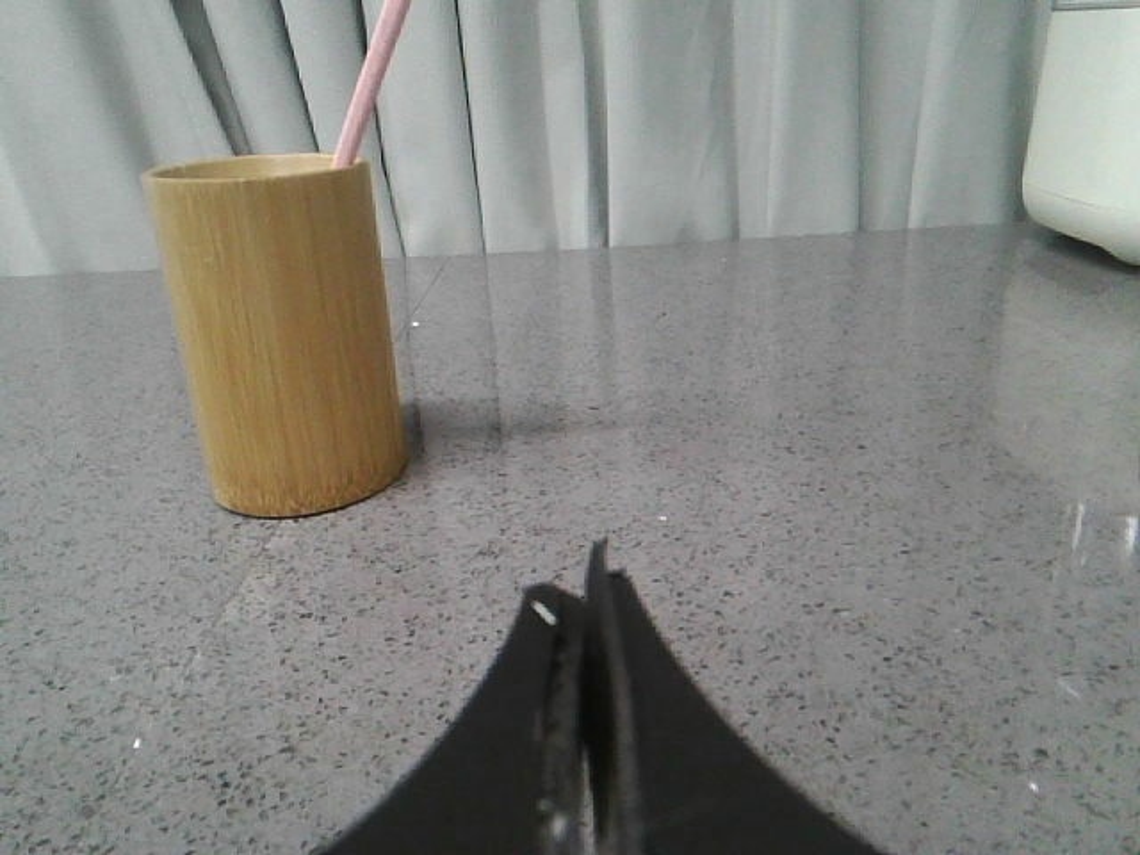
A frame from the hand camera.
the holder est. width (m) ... 0.076
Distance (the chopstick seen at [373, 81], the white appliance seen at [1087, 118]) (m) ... 0.507
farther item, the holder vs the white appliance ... white appliance
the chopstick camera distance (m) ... 0.312
